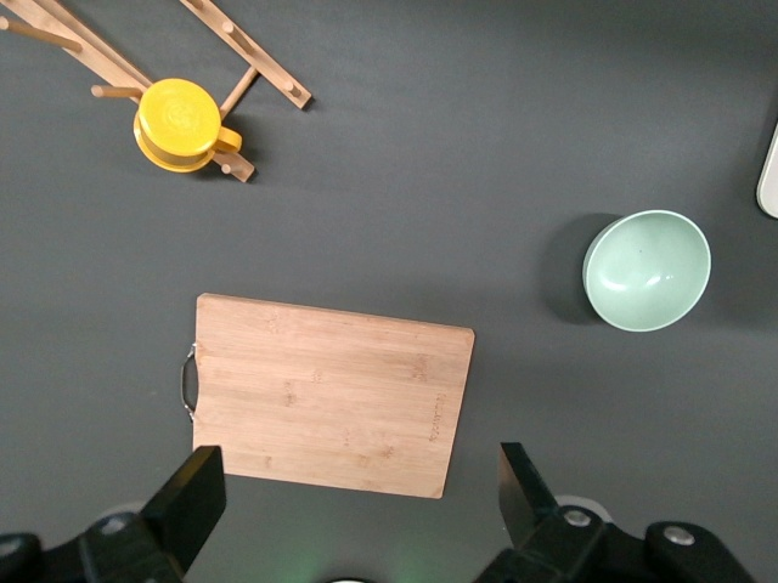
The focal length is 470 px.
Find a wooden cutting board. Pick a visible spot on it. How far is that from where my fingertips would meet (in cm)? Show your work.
Where the fingertips would meet: pixel (363, 474), depth ≈ 16.4 cm
Wooden cutting board: pixel (325, 397), depth ≈ 58.7 cm
Forward = object depth - fingertip depth = 58.7 - 16.4 = 42.3 cm
Right of the fingertips ≈ -7.4 cm
Down from the fingertips ≈ 6.4 cm
Distance = sqrt(forward^2 + right^2 + down^2) = sqrt(42.3^2 + (-7.4)^2 + 6.4^2) = 43.4 cm
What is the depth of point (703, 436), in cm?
62.0
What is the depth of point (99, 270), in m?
0.554
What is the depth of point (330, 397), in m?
0.587
